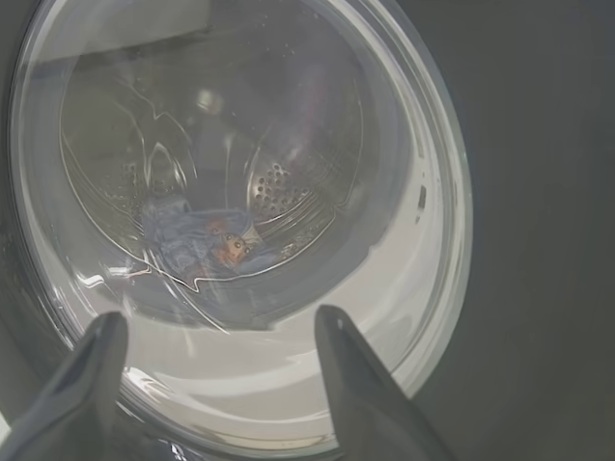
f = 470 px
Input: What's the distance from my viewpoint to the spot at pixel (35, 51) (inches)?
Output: 12.2 in.
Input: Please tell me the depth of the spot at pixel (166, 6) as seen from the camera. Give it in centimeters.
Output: 34.7 cm.
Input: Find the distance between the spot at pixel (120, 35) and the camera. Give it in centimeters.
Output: 34.6 cm.
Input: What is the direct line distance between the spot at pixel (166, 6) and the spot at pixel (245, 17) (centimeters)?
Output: 6.0 cm.
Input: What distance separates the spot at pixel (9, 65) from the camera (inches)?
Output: 12.1 in.
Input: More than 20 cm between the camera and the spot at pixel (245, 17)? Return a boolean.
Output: True
